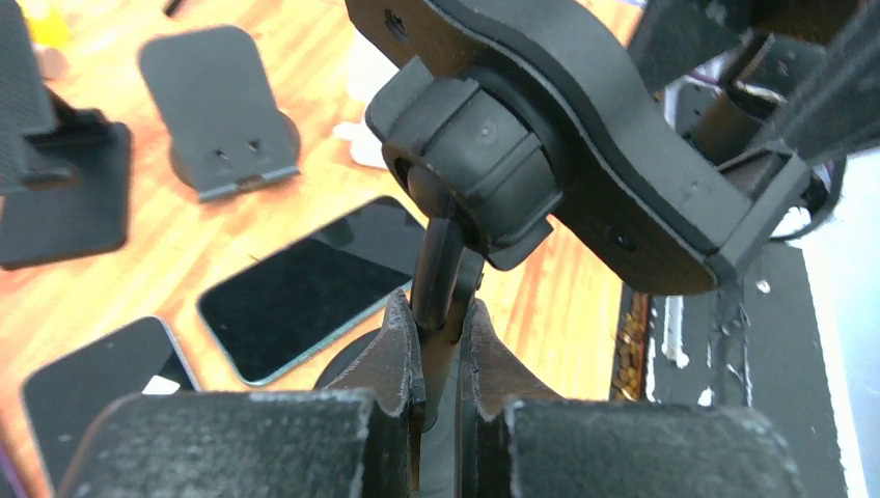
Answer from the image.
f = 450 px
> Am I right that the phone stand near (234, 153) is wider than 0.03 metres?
Yes.
